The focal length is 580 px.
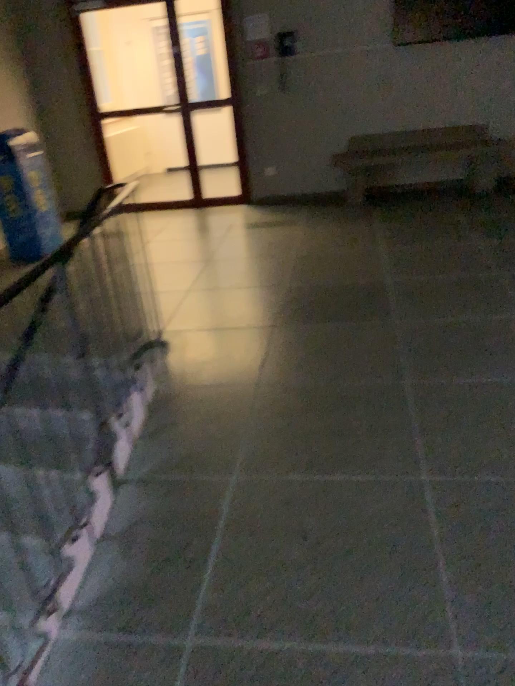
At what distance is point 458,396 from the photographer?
8.16 feet

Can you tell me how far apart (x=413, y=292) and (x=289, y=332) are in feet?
2.94

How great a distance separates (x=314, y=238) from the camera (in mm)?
4949

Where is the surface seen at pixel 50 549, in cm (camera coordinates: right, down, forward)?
(-100, 104, 281)

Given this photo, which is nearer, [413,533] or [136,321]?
[413,533]

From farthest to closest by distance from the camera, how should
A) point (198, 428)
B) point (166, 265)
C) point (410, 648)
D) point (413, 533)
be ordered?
1. point (166, 265)
2. point (198, 428)
3. point (413, 533)
4. point (410, 648)

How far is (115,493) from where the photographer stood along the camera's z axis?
2.15 m

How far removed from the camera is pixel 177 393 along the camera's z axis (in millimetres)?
2775

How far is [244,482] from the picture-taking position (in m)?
2.11

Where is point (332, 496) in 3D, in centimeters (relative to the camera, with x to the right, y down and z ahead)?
(26, 56, 200)

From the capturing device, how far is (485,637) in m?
1.46

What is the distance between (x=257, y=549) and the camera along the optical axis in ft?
5.94

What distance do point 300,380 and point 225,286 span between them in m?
1.49

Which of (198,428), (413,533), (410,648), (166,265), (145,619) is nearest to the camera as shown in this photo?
(410,648)

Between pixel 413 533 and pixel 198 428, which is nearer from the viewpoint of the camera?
pixel 413 533

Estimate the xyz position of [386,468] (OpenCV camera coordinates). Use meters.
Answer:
(0.47, 0.49, 2.10)

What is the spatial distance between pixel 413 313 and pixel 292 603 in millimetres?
2065

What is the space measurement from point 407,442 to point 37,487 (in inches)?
73.2

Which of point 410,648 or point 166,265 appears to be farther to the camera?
point 166,265

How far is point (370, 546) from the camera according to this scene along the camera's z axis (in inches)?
69.7

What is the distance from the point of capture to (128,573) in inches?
70.0

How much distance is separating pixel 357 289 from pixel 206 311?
3.22 feet

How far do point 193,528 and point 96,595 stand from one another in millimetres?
362
